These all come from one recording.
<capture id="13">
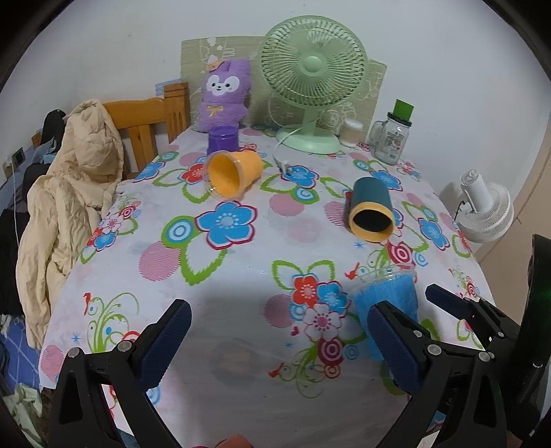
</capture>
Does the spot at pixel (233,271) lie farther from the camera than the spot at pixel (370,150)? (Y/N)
N
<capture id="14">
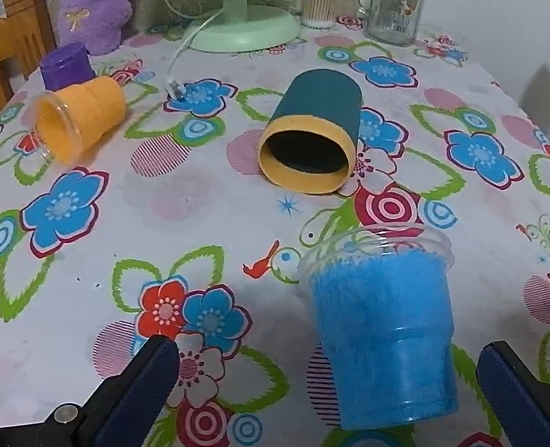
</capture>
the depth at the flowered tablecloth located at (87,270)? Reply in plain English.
Somewhere near 21.9 cm.
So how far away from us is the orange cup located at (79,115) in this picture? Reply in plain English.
Roughly 25.7 cm from the viewpoint.
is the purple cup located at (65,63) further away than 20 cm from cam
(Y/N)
Y
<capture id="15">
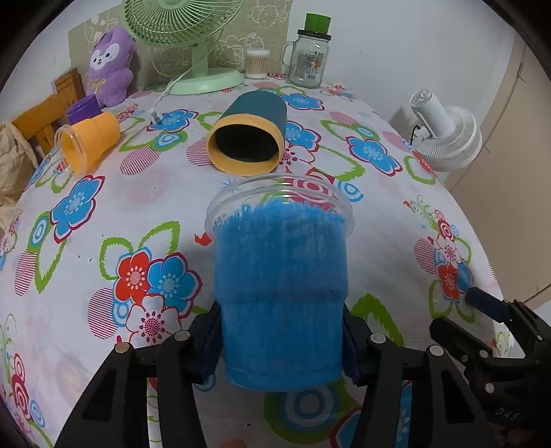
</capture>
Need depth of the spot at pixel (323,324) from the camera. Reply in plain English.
7.9 cm from the camera.
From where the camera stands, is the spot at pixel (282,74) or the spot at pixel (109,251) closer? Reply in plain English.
The spot at pixel (109,251).
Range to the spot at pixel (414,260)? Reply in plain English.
Roughly 15.9 cm from the viewpoint.
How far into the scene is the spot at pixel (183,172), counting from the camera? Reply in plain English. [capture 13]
Roughly 35.9 cm from the viewpoint.
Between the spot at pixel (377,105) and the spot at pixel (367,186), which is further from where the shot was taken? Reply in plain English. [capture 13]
That's the spot at pixel (377,105).
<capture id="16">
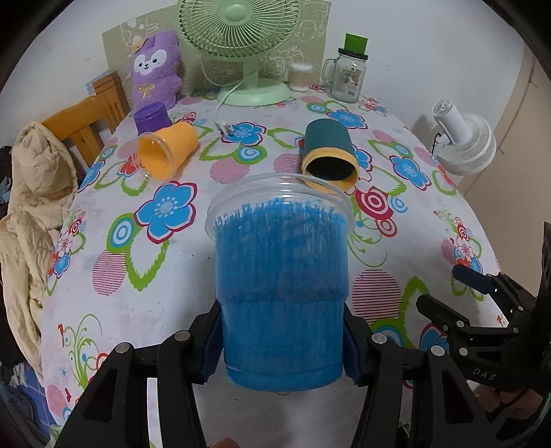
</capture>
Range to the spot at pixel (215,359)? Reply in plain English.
Somewhere near 8.1 cm.
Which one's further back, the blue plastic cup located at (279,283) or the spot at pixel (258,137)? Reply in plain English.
I'd go with the spot at pixel (258,137).
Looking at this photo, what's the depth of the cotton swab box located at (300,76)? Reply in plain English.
Roughly 40.2 cm.
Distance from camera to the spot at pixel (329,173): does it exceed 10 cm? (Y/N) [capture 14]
Y
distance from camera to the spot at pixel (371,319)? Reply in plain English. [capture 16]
I'd say 17.3 cm.
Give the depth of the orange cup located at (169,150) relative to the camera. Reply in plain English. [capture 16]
It's about 20.9 cm away.
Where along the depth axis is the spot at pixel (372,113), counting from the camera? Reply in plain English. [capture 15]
Somewhere near 34.7 cm.
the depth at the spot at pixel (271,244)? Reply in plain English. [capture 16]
8.2 cm.
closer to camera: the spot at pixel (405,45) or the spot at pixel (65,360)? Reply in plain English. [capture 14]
That's the spot at pixel (65,360).
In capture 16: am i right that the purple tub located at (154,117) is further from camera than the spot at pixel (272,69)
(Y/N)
N
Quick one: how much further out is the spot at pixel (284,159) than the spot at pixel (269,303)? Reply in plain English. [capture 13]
21.5 cm.
